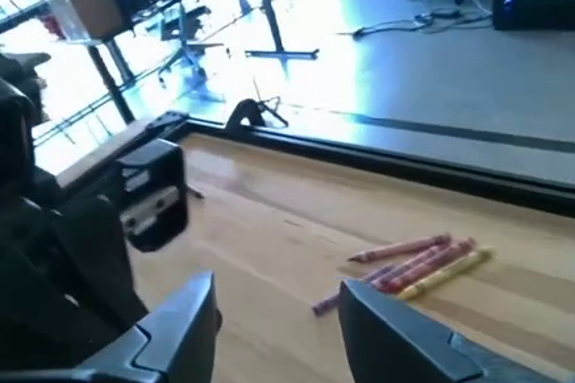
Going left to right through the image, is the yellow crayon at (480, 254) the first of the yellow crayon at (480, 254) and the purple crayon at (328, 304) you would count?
No.

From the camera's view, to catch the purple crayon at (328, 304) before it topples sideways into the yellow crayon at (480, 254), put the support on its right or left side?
Right.

